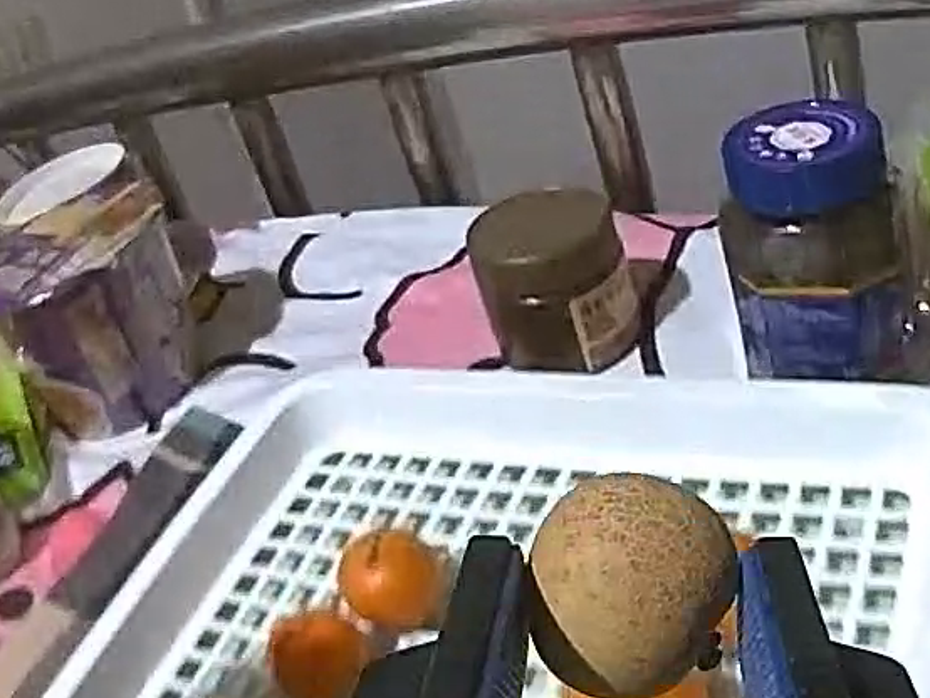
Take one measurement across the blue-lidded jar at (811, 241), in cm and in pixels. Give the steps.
True size ~ 6.6 cm
Edges: (726, 253), (897, 230)
Size in pixels = sqrt((897 - 726)**2 + (253 - 230)**2) = 173 px
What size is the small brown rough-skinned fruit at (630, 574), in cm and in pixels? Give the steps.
True size ~ 2.7 cm
Edges: (572, 685), (676, 487)
Size in pixels = sqrt((676 - 572)**2 + (685 - 487)**2) = 224 px
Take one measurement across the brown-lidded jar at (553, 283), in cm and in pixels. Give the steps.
True size ~ 6.9 cm
Edges: (484, 306), (624, 260)
Size in pixels = sqrt((624 - 484)**2 + (306 - 260)**2) = 147 px
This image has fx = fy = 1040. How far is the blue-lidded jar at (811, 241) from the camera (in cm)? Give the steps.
Depth = focal length * true size / size in pixels = 1040 * 6.6 / 173 = 39.7 cm
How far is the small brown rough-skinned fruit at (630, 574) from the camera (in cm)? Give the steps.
Depth = focal length * true size / size in pixels = 1040 * 2.7 / 224 = 12.5 cm
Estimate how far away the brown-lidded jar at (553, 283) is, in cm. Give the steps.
Depth = focal length * true size / size in pixels = 1040 * 6.9 / 147 = 48.8 cm
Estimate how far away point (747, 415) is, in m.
0.391
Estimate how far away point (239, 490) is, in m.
0.429
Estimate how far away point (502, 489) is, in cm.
41.9
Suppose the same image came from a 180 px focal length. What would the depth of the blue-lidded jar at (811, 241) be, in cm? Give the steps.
Depth = focal length * true size / size in pixels = 180 * 6.6 / 173 = 6.9 cm
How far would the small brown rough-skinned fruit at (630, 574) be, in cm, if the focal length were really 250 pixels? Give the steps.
Depth = focal length * true size / size in pixels = 250 * 2.7 / 224 = 3.0 cm
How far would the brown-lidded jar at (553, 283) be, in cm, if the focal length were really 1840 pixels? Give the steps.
Depth = focal length * true size / size in pixels = 1840 * 6.9 / 147 = 86.4 cm
